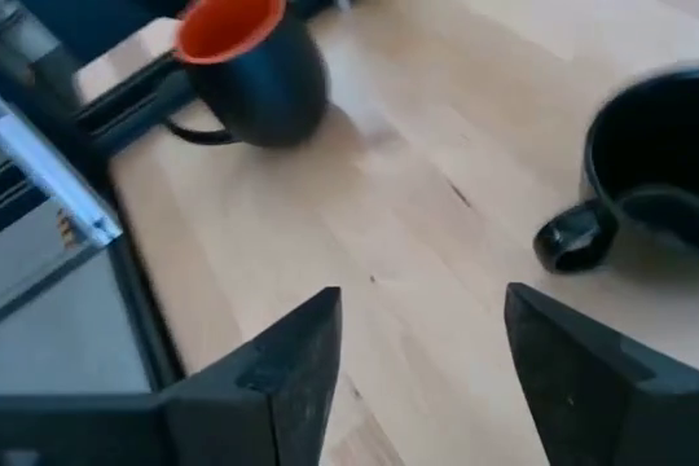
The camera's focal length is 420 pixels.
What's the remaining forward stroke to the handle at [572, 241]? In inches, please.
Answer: About 4 in, forward only.
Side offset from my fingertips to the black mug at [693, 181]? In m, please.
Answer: 0.18 m to the right.
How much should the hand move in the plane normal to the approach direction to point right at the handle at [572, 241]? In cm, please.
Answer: Move 8 cm to the right and 2 cm down.
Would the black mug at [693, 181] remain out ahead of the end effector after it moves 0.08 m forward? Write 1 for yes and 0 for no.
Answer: 1
